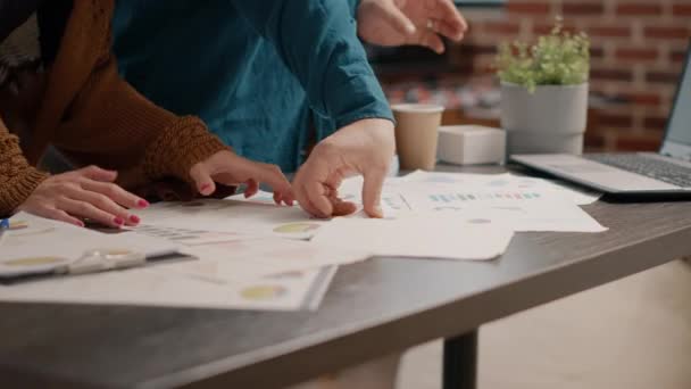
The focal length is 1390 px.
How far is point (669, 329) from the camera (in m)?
2.291
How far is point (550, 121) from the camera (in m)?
1.991
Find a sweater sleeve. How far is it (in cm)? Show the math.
Pixel: (132, 132)
Edges: (68, 109), (225, 148)
Size in the image = sqrt((225 - 68)^2 + (148 - 109)^2) = 162 px
Actual size ≈ 20.3 cm
Distance from the camera = focal length * actual size / size in the image = 1390 * 20.3 / 162 = 174.2 cm
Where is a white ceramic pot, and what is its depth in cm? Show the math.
Pixel: (544, 118)
Edges: (501, 117), (585, 118)
Size in the image = sqrt((585 - 501)^2 + (118 - 117)^2) = 84 px
Actual size ≈ 12.1 cm
Distance from the camera = focal length * actual size / size in the image = 1390 * 12.1 / 84 = 200.2 cm
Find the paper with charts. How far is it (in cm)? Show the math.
Pixel: (486, 199)
Edges: (343, 185), (605, 229)
Size in the image = sqrt((605 - 343)^2 + (229 - 185)^2) = 266 px
Actual size ≈ 31.5 cm
Distance from the camera = focal length * actual size / size in the image = 1390 * 31.5 / 266 = 164.6 cm
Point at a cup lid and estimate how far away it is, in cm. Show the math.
Pixel: (417, 107)
Edges: (391, 107), (443, 108)
Size in the image = sqrt((443 - 391)^2 + (108 - 107)^2) = 52 px
Actual size ≈ 7.3 cm
Distance from the camera = focal length * actual size / size in the image = 1390 * 7.3 / 52 = 195.1 cm
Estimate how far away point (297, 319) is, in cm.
122.9
